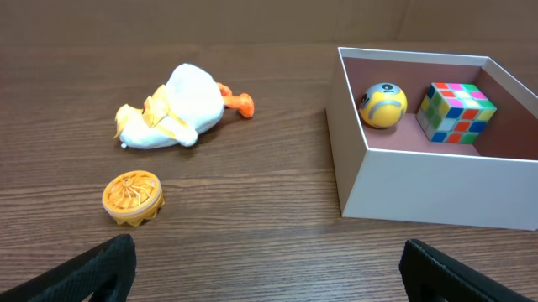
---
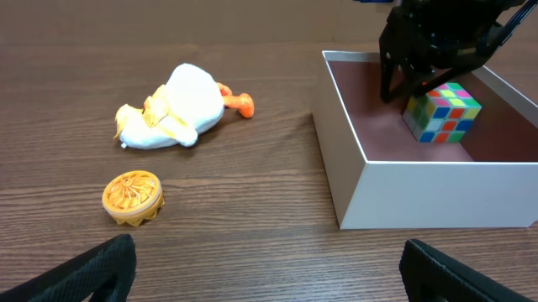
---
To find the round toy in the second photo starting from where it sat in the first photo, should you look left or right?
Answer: Left
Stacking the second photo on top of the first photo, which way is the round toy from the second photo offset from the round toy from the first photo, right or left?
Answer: Left
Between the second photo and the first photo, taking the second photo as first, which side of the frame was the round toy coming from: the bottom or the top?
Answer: The bottom
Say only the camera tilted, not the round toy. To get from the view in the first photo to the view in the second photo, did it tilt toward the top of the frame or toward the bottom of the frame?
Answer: Toward the top of the frame
